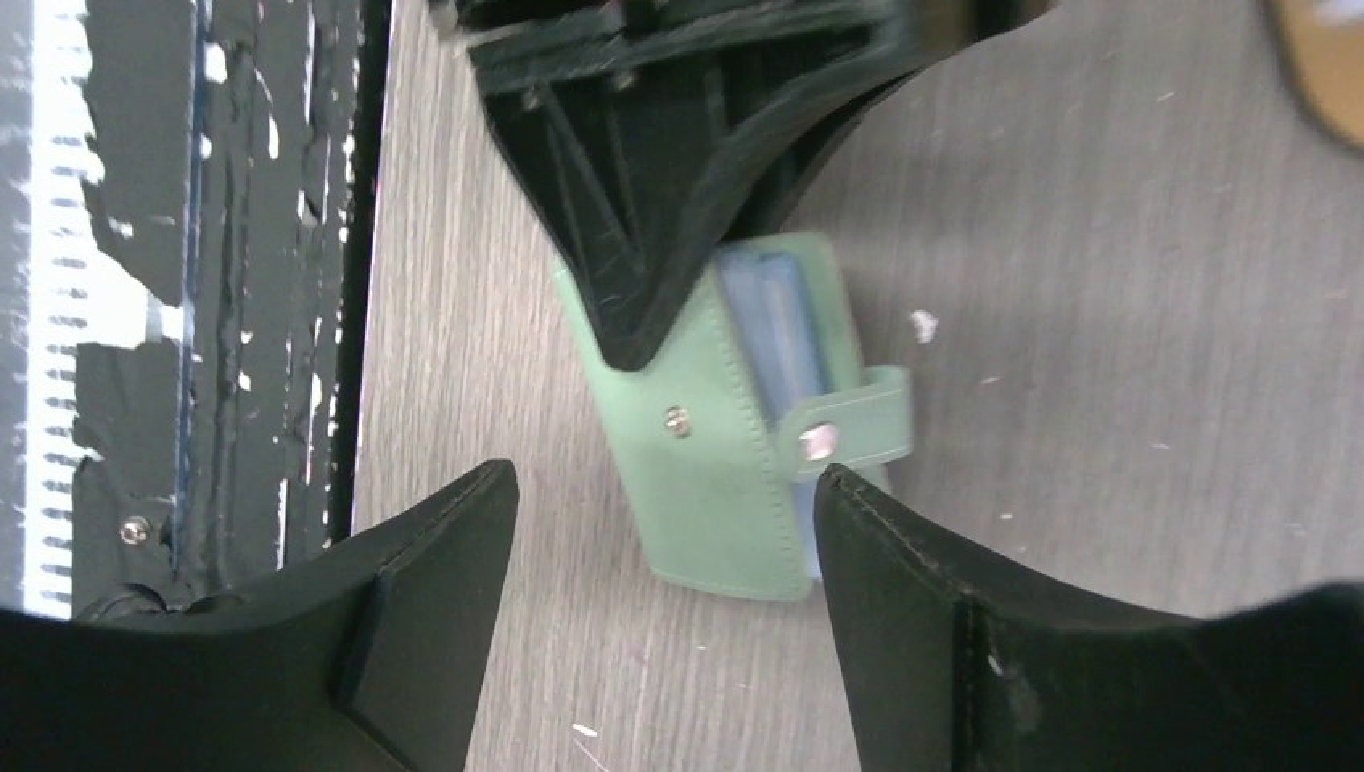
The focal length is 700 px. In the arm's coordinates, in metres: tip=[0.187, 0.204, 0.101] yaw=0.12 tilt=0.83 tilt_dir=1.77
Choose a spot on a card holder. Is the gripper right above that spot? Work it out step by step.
Card holder: at (713, 457)
Where the gripper would land: (674, 455)
Offset right in the image ≈ 0.011 m
Offset up in the image ≈ 0.001 m
Image right, in the arm's axes = (cos(yaw), sin(yaw)) = (cos(0.12), sin(0.12)) = (0.993, 0.120)
Image up, in the arm's axes = (-sin(yaw), cos(yaw)) = (-0.120, 0.993)
Move = offset right × image right + offset up × image up = 0.011 × (0.993, 0.120) + 0.001 × (-0.120, 0.993) = (0.011, 0.002) m
New position = tip + move = (0.187, 0.204) + (0.011, 0.002) = (0.198, 0.206) m
Distance to move = √(0.011² + 0.002²) = 0.011 m
Lined up (within 0.02 m)? 0.011 < 0.02, so yes
